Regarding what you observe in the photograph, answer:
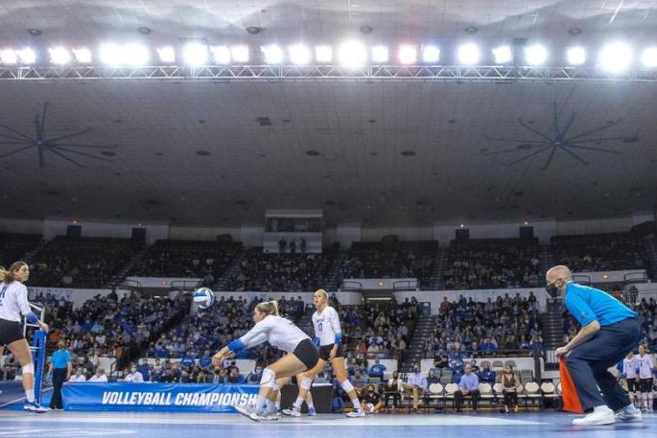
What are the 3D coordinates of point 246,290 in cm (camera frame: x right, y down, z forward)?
(-400, 353, 3079)

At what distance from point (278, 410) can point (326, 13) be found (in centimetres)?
1017

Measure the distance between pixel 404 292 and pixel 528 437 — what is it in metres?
28.0

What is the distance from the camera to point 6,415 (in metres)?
7.96

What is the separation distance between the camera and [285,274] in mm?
32733

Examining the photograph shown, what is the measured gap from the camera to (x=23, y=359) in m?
7.25

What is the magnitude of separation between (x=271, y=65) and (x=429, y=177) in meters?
13.4

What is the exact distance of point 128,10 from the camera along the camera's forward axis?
1513cm

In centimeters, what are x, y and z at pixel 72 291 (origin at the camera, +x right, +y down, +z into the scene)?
(-1266, 360, 3105)

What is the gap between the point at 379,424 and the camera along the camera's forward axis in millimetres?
6397

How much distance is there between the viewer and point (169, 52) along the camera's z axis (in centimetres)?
1599

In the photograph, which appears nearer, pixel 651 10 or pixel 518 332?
pixel 651 10

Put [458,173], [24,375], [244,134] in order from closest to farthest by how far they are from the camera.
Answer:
[24,375] → [244,134] → [458,173]

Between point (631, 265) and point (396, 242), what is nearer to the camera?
point (631, 265)

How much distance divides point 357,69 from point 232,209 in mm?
19000

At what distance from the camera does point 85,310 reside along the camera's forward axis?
90.1 ft

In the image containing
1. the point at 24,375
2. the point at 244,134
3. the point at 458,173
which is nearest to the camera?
the point at 24,375

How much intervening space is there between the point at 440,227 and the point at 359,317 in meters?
11.9

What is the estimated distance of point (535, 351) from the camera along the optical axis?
1966 cm

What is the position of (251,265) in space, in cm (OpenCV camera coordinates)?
(-414, 248, 3381)

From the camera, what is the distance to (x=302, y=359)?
22.1ft

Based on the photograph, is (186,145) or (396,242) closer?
(186,145)

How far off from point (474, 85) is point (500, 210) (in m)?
15.9
